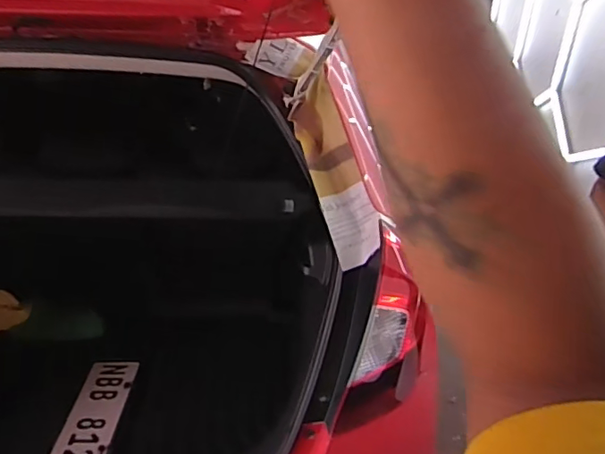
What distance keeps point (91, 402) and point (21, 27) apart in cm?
94.5

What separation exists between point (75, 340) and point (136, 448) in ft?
1.77

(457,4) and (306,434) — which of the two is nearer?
(457,4)

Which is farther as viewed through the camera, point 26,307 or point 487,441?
point 26,307

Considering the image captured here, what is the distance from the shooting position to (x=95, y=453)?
1.31m

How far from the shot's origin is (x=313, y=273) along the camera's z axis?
1.07 meters

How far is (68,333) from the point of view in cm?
172.8

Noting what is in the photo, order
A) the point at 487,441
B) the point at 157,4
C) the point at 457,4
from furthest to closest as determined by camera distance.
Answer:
1. the point at 157,4
2. the point at 487,441
3. the point at 457,4

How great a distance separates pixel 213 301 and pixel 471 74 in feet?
5.66

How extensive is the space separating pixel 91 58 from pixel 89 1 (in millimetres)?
141

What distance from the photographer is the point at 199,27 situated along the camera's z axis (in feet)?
3.29

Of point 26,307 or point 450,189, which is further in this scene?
point 26,307

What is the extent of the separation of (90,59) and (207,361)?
1143 mm

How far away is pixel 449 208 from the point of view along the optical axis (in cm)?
22.8

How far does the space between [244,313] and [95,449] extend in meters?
0.67

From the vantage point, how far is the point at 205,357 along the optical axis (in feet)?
6.17

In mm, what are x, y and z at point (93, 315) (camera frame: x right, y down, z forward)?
(-673, 282, 1748)

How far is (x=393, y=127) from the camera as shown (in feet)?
0.71

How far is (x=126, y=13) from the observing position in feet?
3.25

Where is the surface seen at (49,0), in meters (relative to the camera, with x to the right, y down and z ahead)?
(-0.461, -0.413, 0.972)

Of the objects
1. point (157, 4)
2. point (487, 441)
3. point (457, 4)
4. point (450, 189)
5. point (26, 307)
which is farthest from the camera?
point (26, 307)

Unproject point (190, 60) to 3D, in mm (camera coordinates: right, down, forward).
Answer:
(-220, -328, 1051)

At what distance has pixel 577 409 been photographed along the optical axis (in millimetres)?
242
